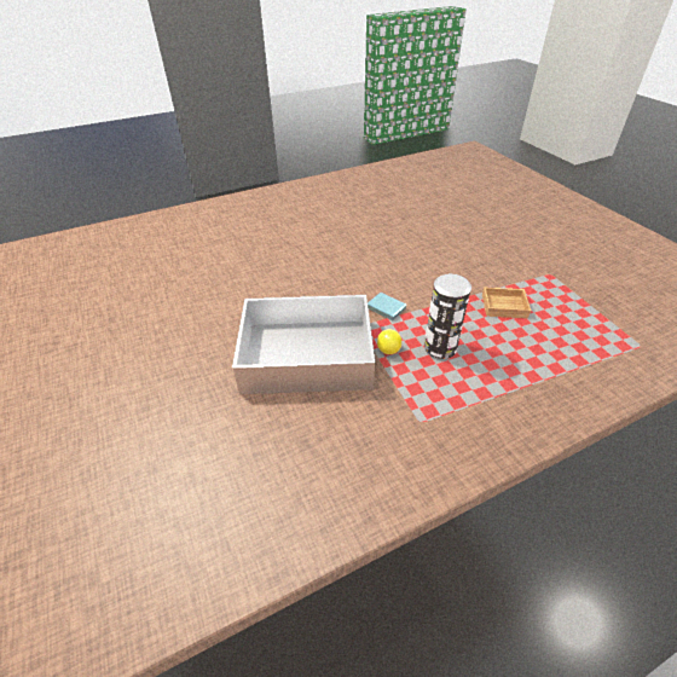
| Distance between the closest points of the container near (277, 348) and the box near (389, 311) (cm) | 3 |
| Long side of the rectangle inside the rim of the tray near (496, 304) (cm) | 7 |
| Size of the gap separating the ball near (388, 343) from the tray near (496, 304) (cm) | 18 |
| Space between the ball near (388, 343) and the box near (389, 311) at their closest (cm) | 5 |
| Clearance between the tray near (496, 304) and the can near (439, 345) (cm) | 10 |
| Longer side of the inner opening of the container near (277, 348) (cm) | 19 |
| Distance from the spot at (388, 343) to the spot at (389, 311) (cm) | 11 |
